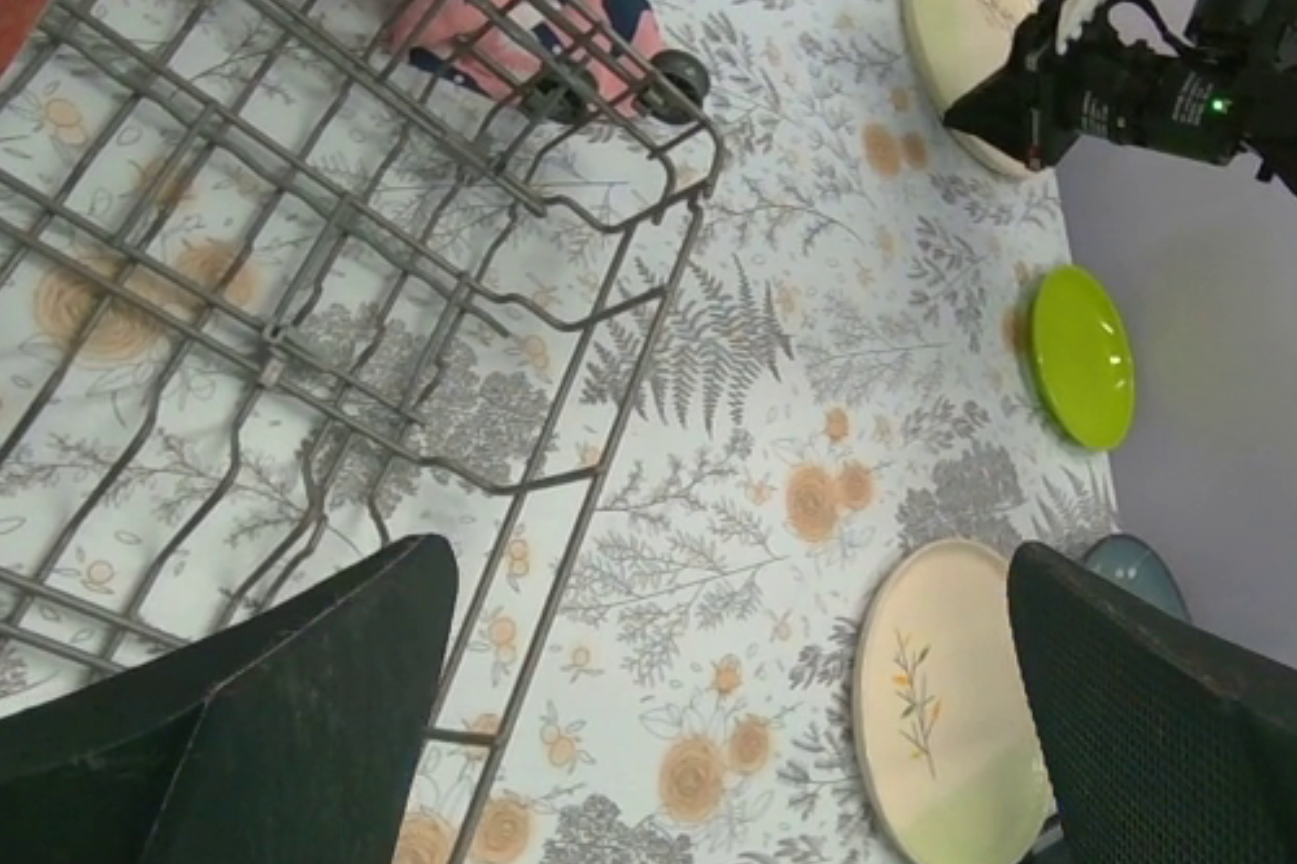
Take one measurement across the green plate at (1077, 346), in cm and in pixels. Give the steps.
Actual span: about 14.5 cm
Edge pixels: (1055, 272), (1105, 446)
Span in pixels = sqrt((1105 - 1055)^2 + (446 - 272)^2) = 181 px
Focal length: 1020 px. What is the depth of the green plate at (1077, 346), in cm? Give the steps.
Depth = focal length * actual span / span in pixels = 1020 * 14.5 / 181 = 81.7 cm
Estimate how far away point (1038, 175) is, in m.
0.849
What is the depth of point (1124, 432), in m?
0.835
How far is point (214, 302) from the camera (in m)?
0.370
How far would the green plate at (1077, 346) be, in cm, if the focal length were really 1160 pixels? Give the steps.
Depth = focal length * actual span / span in pixels = 1160 * 14.5 / 181 = 92.9 cm
